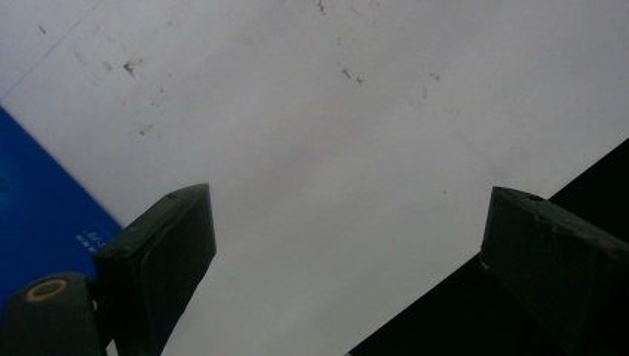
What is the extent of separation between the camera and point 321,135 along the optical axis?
221mm

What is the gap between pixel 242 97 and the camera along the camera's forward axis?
0.22m

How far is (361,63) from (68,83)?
0.20 meters

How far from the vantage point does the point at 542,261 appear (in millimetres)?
75

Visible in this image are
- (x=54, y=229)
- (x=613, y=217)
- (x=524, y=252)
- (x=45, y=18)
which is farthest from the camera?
(x=613, y=217)

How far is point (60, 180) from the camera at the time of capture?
0.690 ft

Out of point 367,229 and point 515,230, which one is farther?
point 367,229

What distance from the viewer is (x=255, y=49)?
211 millimetres

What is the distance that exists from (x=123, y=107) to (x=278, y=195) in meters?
0.12

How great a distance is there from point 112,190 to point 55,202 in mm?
34

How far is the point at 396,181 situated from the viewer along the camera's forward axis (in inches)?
8.97

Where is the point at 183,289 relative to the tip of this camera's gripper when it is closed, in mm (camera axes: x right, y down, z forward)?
(-42, 20, -35)

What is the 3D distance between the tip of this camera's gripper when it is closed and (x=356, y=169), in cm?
11.5

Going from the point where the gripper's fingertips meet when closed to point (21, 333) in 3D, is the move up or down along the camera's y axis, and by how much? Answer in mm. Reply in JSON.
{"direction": "down", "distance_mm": 17}

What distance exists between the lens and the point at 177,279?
75 millimetres

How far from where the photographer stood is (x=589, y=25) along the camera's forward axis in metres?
0.21

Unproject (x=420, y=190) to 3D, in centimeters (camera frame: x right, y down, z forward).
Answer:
(7.5, 0.9, 22.9)

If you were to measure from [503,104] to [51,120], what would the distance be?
1.012 ft

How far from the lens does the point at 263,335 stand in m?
0.25

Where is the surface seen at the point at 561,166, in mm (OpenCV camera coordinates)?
(177, -8, 229)

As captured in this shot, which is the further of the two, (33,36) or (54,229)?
(33,36)

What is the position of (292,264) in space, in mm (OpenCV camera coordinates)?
(-16, 63, 236)

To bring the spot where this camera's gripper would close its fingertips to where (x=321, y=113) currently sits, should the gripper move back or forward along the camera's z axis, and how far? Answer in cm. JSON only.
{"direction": "forward", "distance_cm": 10.5}

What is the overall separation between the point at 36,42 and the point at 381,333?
0.32 m

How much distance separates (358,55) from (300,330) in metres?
0.20

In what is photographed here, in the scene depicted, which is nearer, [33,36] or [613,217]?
[33,36]

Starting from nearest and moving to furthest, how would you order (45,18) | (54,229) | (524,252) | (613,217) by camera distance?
(524,252), (54,229), (45,18), (613,217)
